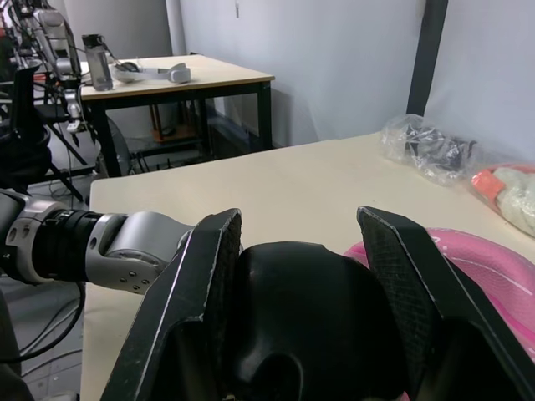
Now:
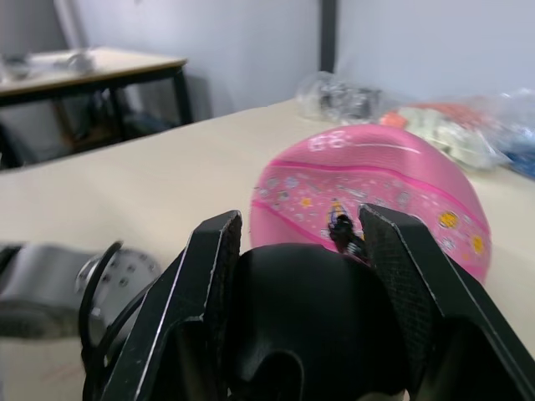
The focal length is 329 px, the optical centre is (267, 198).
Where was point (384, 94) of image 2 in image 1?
[480, 146]
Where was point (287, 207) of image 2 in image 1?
hidden
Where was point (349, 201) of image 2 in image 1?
hidden
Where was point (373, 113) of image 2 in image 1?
[464, 166]
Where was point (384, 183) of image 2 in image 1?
hidden
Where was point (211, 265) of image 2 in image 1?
on the gripper
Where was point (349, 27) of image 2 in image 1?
[450, 65]
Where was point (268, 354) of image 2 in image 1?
on the gripper
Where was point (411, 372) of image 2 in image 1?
on the gripper
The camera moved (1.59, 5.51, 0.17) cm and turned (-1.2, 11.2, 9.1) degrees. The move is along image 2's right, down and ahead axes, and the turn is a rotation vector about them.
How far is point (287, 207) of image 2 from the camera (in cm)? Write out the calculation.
Same point in image 1: hidden, so can't triangulate
Estimated depth ~ 25.4 cm
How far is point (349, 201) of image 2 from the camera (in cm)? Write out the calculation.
Same point in image 1: hidden, so can't triangulate
Estimated depth ~ 23.6 cm
